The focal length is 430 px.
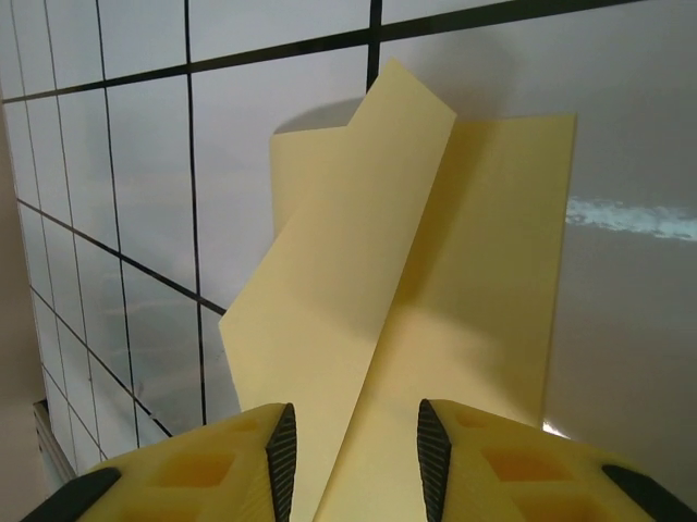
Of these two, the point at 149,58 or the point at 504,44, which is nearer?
the point at 504,44

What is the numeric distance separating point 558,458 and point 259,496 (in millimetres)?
47

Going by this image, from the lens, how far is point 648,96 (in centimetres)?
7.3

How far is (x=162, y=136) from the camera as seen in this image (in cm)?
20.0

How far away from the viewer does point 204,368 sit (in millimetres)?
209

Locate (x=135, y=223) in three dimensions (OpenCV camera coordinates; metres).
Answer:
(-0.119, -0.024, 0.240)

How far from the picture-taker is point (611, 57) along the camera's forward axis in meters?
0.07

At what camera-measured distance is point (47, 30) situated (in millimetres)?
297

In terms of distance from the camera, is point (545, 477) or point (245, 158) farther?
point (245, 158)

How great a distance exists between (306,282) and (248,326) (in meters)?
0.03

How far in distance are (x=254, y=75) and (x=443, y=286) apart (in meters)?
0.10

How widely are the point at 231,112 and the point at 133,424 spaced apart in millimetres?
251

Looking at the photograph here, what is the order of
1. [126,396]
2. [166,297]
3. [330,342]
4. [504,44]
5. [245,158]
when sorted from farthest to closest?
[126,396] > [166,297] > [245,158] > [330,342] > [504,44]

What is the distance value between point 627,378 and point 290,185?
106mm

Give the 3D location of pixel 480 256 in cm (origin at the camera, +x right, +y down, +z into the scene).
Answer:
(3.1, -0.2, 9.9)

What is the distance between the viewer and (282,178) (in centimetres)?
14.4

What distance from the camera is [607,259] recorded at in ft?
0.27

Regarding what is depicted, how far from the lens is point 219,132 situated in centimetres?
16.6

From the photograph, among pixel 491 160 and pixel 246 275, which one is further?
pixel 246 275

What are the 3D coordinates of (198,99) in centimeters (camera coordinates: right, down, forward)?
(-6.0, -6.7, 17.3)

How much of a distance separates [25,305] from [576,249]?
2.278 feet

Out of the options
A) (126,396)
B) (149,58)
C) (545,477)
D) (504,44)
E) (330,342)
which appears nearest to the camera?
(545,477)

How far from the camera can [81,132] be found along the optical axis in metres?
0.28
